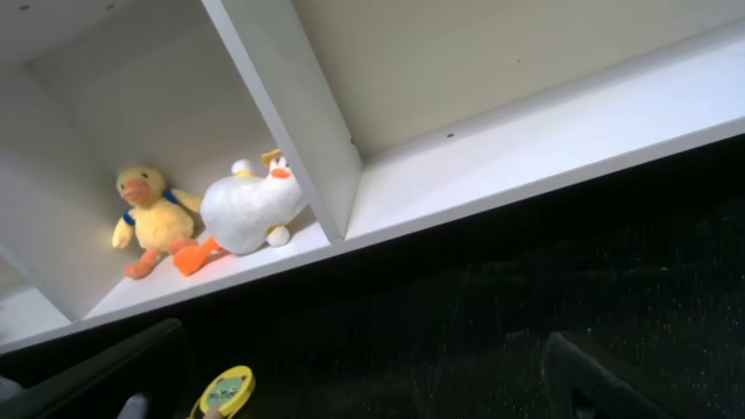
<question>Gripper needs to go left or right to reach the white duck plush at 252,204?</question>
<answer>Left.</answer>
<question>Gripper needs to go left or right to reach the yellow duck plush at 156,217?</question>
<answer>Left.</answer>
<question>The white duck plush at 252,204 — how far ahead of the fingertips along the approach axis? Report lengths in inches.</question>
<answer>About 9.4 inches.</answer>
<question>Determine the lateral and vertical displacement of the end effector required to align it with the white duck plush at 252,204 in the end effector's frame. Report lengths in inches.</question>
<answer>4.5 inches left, 3.4 inches down.</answer>
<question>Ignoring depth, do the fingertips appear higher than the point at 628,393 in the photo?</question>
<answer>Yes.</answer>
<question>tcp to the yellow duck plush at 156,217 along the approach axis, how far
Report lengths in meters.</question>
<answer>About 0.321 meters.</answer>
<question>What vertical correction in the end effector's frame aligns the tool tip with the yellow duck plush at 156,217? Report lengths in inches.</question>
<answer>5.8 inches down.</answer>
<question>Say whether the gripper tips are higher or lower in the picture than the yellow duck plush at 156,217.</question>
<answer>Lower.</answer>
